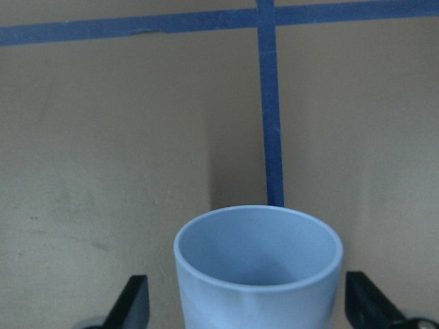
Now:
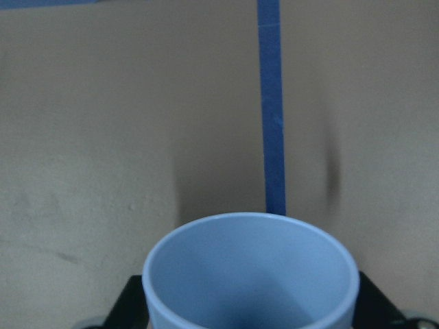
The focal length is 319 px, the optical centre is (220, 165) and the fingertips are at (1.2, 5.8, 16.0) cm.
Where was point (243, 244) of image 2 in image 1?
[250, 231]
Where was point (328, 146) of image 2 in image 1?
[317, 149]
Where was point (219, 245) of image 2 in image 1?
[231, 232]
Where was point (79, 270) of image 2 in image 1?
[110, 256]
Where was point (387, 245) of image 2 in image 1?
[370, 231]
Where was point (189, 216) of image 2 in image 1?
[204, 209]
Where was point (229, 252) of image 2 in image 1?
[239, 238]
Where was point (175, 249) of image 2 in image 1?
[195, 235]
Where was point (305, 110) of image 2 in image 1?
[298, 120]
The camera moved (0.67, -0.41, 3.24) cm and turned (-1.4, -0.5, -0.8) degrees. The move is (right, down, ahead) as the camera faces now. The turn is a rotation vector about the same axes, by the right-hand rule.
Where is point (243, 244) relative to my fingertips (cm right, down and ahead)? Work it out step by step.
In image 1: (250, 231)
Lens distortion: small
Without the rotation = (250, 231) rotated by (1.4, 0.5, 0.8) degrees = (252, 223)
Parallax in y = 223 - 244 = -21 px
Pixels from centre = 223 - 165 = 58 px
Depth = (focal length · move down - pixels from centre · move ahead) / parallax = (319 · (-0.41) - 58 · 3.24) / (-21) = (-130.79 - 187.92) / (-21) = -318.71 / (-21) = 15.2 cm
Right of the camera = (x - centre x) · depth / focal length = (243 - 220) · 15.2 / 319 = 1.1 cm
Down from the camera = (y - centre y) · depth / focal length = (244 - 165) · 15.2 / 319 = 3.8 cm
Offset = (right, down, depth) - fingertips = (1.1, 3.8, 15.2) - (1.2, 5.8, 16.0) = (-0.1, -2.0, -0.8) cm
Would closing now pinch that exact spot? no
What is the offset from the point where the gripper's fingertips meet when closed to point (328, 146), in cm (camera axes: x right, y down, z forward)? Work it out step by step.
In image 1: (317, 149)
Lens distortion: small
Without the rotation = (317, 149) rotated by (1.4, 0.5, 0.8) degrees = (320, 143)
Parallax in x = 320 - 328 = -8 px, too small to triangulate
Depth by eye ≈ 15.5 cm
Right of the camera = (x - centre x) · depth / focal length = (328 - 220) · 15.5 / 319 = 5.2 cm
Down from the camera = (y - centre y) · depth / focal length = (146 - 165) · 15.5 / 319 = -0.9 cm
Offset = (right, down, depth) - fingertips = (5.2, -0.9, 15.5) - (1.2, 5.8, 16.0) = (4.0, -6.7, -0.5) cm
Would closing now pinch that exact spot? no
